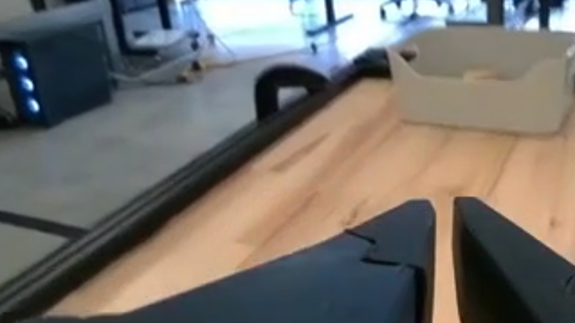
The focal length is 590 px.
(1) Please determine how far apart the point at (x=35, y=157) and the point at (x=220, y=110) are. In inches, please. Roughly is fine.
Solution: 36
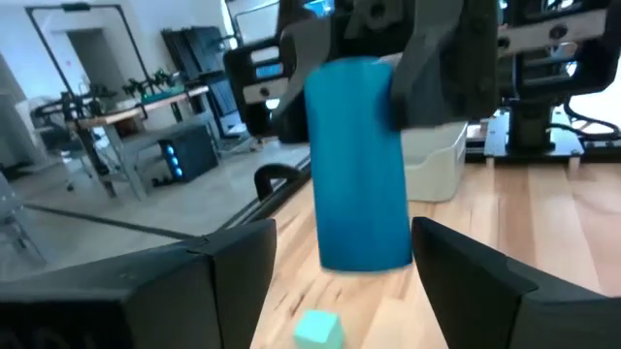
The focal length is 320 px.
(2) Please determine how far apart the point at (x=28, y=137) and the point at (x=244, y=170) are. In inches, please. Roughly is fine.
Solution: 117
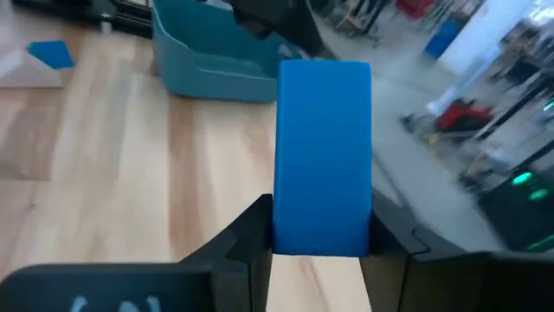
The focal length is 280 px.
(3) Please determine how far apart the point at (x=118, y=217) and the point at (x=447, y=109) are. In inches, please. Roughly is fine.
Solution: 138
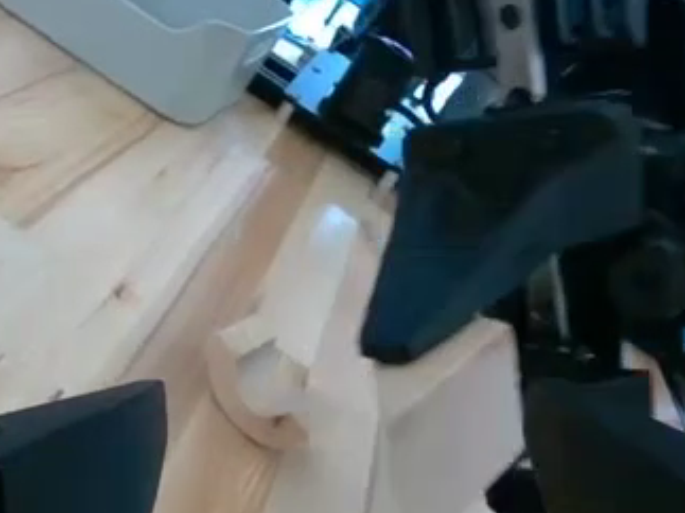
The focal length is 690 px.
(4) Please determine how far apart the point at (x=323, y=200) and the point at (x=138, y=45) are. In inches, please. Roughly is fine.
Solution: 7
